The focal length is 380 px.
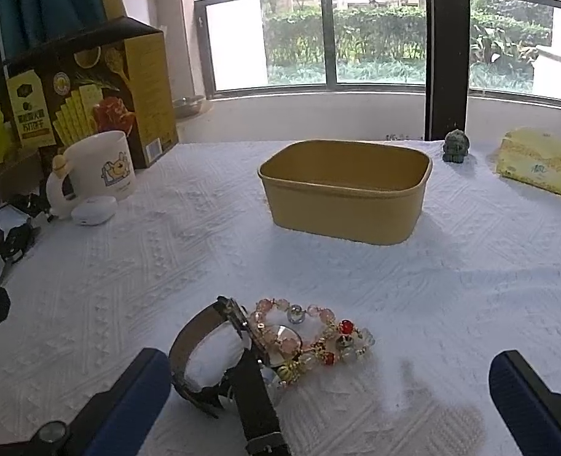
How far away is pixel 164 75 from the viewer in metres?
0.60

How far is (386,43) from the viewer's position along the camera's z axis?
1844 mm

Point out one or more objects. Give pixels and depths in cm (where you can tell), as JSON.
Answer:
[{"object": "black-strap watch", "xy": [236, 377], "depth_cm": 18.7}, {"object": "pink bead bracelet", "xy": [316, 340]}, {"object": "white mug", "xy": [101, 168], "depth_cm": 46.1}, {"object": "tan box", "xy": [345, 189]}, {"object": "tissue pack", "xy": [544, 161], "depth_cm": 36.8}]

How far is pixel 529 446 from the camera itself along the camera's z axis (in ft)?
0.22

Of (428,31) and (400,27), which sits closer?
(428,31)

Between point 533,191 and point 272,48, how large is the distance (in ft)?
6.49

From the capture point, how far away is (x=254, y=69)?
84.22 inches

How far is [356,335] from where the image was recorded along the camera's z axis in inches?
9.75

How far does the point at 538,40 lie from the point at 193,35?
2.00 metres

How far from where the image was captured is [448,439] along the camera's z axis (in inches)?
6.62

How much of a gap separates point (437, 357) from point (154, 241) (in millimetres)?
301

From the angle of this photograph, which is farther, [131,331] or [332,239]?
[332,239]

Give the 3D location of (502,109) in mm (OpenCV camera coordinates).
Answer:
(1191, -664, 1725)

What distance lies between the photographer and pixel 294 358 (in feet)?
0.73

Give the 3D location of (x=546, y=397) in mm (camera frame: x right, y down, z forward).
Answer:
(63, 41, 67)

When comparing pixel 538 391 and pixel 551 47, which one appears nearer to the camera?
pixel 538 391

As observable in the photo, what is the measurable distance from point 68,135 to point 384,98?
1.70 metres

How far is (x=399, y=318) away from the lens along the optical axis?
0.26 m
